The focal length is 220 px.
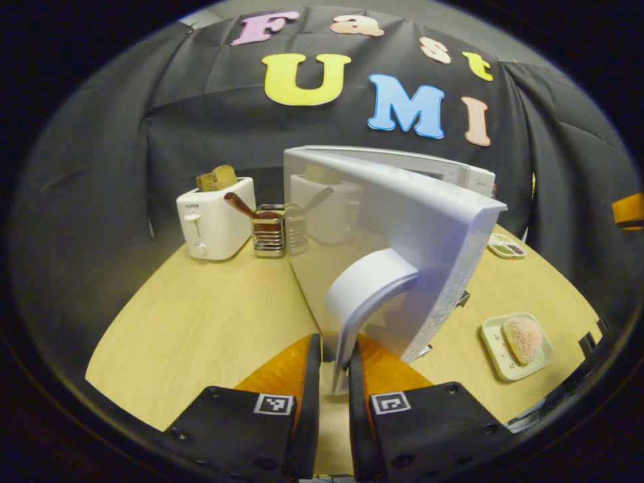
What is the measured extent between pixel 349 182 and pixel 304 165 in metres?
0.114

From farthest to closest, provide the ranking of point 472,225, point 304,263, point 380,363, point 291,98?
point 291,98 > point 304,263 > point 380,363 > point 472,225

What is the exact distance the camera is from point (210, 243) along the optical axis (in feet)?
1.432

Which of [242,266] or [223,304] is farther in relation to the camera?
[242,266]

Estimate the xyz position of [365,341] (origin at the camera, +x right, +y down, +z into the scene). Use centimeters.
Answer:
(2.7, 7.4, 12.3)

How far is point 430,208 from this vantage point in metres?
0.084

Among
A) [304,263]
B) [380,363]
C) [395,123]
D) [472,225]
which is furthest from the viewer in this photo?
[395,123]

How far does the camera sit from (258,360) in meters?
0.239

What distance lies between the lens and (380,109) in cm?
70.0

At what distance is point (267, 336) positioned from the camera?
0.283 meters

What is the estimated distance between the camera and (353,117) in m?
0.719

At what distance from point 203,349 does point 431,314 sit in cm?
30.5

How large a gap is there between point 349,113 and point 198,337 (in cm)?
92.2

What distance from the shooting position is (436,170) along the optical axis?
35.4 cm

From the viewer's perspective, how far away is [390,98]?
2.214 ft

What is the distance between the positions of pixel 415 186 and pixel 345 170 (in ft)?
0.222

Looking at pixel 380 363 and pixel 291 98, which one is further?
pixel 291 98

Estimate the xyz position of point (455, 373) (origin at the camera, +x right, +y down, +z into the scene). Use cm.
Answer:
(18.9, 21.6, 20.5)

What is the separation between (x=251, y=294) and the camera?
0.370m

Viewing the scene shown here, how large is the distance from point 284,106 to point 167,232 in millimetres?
752

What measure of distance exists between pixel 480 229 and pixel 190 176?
897mm

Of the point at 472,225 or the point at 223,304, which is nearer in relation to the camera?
the point at 472,225

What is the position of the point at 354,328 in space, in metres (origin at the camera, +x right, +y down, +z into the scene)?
(0.015, 0.048, 0.095)
